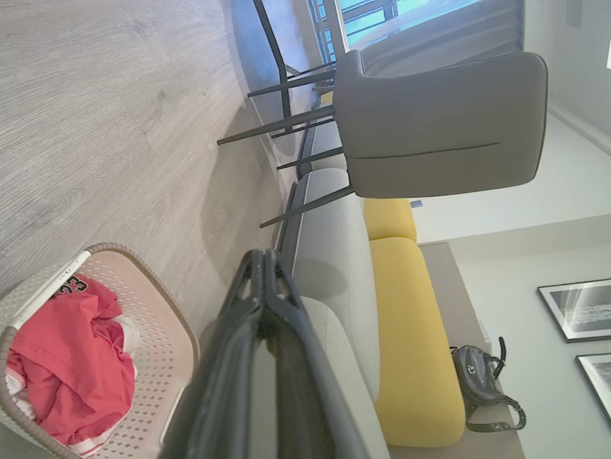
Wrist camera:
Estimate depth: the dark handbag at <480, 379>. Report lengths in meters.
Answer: 1.668 m
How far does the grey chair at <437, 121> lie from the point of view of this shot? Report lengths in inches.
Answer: 35.4 in
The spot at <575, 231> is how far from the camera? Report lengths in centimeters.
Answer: 243.3 cm
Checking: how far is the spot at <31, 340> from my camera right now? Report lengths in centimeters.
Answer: 35.2 cm
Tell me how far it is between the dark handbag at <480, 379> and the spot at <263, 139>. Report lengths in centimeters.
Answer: 163.7 cm
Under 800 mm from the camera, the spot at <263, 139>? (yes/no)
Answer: no
